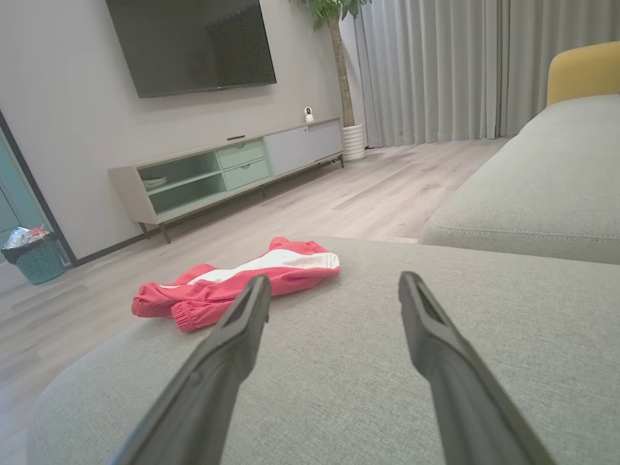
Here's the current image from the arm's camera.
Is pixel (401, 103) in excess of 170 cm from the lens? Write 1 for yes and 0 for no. 1
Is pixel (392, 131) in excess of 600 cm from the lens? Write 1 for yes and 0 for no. 0
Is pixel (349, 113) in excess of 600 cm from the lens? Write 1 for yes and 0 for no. 0
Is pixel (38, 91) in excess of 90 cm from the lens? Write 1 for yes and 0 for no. 1
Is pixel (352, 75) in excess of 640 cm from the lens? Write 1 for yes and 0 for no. 0
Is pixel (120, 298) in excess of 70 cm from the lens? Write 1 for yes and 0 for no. 1
